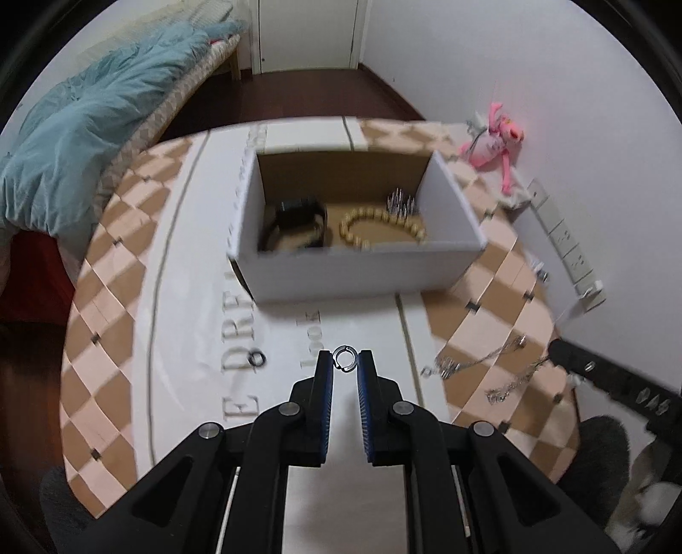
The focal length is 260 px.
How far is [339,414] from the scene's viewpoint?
7.03 inches

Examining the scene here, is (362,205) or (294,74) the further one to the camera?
(294,74)

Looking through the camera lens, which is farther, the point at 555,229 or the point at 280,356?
the point at 555,229

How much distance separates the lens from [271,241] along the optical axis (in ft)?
0.787

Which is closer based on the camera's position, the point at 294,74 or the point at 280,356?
the point at 280,356

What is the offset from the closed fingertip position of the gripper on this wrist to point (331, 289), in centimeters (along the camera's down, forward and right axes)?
(-3.5, 7.4, -0.9)

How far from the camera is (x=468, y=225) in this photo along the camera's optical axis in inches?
7.45

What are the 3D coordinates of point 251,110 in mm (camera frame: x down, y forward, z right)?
(-1054, 1204, -539)

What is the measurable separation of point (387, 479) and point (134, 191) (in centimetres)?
45.2

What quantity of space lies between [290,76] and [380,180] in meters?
2.131

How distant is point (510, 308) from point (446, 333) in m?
0.088

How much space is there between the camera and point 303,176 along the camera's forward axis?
237 millimetres

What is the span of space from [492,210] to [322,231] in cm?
23.6

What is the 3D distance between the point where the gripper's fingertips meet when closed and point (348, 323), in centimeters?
8.2

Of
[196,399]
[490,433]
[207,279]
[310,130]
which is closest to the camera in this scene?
[490,433]

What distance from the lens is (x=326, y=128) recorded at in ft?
1.154

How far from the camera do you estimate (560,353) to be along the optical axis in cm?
12.9

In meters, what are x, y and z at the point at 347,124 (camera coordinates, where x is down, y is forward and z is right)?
(-0.268, 0.363, 0.007)

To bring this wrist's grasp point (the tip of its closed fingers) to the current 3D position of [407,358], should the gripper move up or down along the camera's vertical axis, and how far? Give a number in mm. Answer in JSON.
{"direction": "down", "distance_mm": 21}

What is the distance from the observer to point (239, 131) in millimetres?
337

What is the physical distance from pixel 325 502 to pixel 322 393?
0.130m

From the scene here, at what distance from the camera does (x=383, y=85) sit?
4.771ft

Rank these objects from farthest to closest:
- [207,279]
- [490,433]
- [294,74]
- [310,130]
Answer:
[294,74]
[310,130]
[207,279]
[490,433]

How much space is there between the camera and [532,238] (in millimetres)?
702

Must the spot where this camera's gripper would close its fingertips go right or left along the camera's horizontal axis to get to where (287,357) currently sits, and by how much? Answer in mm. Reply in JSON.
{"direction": "left", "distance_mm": 43}

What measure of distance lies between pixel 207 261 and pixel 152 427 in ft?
0.532

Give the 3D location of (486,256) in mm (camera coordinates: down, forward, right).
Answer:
(-37, 261, 161)
